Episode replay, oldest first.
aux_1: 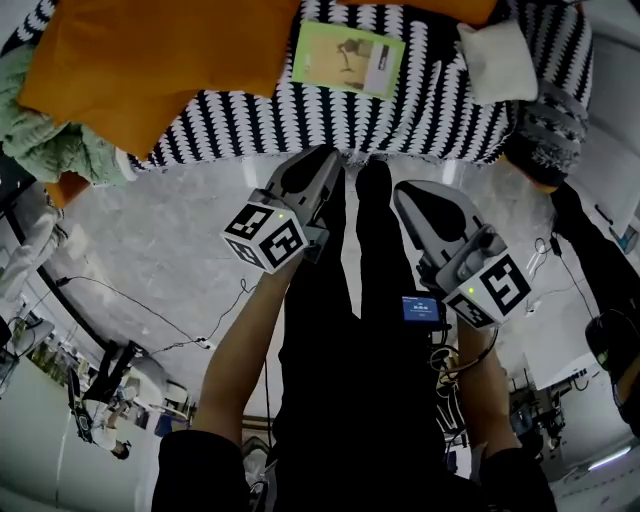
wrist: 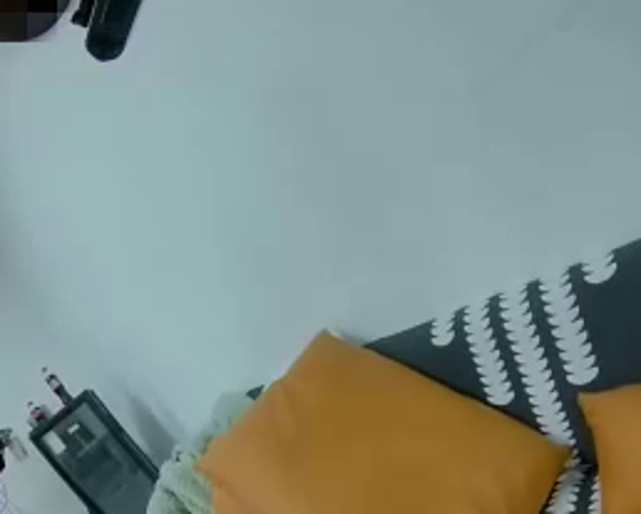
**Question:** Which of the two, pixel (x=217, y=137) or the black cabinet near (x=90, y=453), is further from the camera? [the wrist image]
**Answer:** The black cabinet near (x=90, y=453).

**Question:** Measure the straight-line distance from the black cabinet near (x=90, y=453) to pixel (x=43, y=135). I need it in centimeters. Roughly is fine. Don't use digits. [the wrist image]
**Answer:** One hundred thirty-five centimetres.

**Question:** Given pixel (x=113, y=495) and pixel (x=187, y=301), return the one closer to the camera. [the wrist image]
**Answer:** Pixel (x=187, y=301).

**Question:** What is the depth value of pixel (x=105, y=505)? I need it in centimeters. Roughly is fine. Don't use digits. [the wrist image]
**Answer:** One hundred thirty-six centimetres.

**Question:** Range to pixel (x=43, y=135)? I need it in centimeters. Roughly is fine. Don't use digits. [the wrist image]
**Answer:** One hundred eighteen centimetres.

